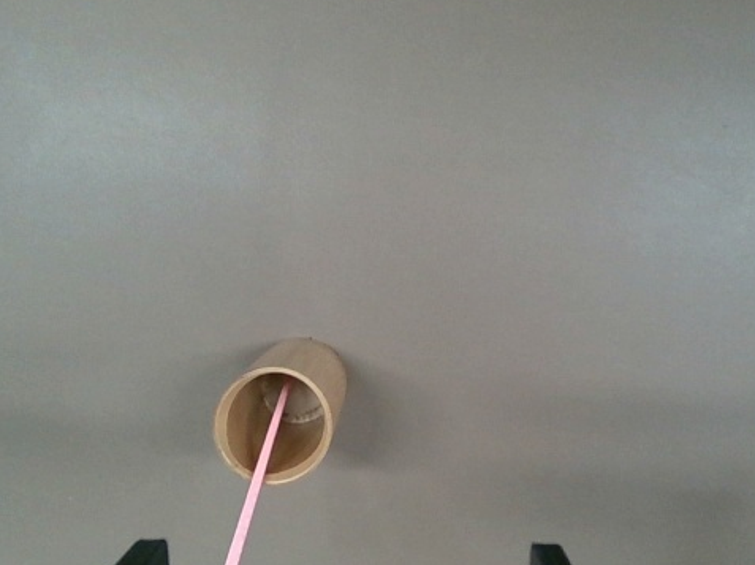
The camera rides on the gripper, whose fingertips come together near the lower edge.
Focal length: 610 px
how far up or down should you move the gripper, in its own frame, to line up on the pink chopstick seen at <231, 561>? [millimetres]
down: 99 mm
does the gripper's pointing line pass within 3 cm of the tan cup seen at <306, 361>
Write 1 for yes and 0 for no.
0
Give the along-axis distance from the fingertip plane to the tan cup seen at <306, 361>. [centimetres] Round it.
29 cm
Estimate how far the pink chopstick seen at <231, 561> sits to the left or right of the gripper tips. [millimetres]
left: 86 mm
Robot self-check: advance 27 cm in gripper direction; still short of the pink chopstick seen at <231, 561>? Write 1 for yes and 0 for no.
0
